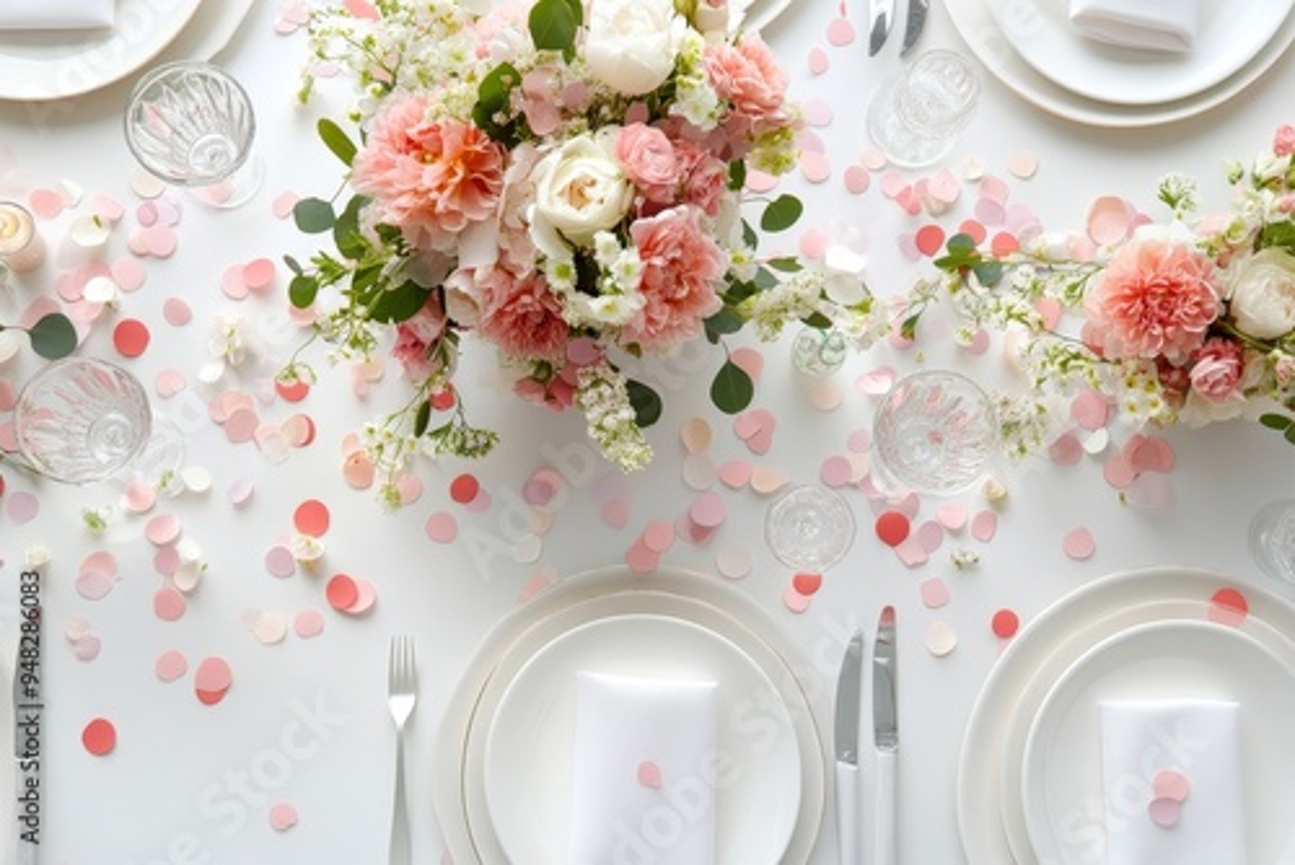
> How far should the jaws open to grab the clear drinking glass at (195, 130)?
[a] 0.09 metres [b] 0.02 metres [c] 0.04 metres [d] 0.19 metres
a
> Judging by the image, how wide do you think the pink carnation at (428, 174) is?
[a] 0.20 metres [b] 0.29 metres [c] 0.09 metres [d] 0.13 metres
c
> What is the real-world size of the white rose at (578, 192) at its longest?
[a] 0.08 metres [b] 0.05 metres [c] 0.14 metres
a
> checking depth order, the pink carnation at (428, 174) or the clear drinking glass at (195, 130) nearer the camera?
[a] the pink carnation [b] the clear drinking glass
a
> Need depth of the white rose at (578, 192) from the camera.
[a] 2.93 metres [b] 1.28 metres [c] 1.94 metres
b
